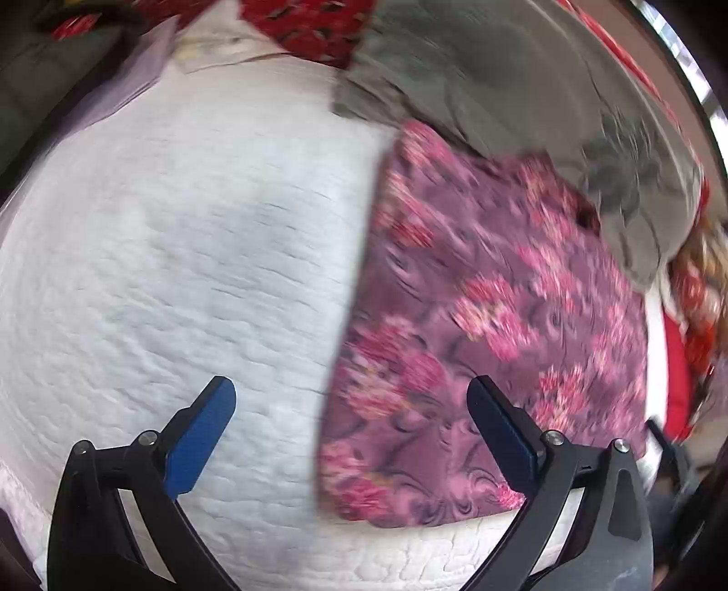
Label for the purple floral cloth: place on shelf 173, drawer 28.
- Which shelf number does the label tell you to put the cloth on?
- The label says to put it on shelf 173.
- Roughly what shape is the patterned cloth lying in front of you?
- Roughly rectangular
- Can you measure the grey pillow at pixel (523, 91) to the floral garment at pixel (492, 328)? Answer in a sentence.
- I'd say 10.2 in.
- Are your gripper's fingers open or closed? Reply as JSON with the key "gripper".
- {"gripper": "open"}
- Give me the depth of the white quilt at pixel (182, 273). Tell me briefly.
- 5.2 in from the camera.
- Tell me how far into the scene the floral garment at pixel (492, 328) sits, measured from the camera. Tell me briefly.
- About 6.3 in.
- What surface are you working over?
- A white quilted bedcover
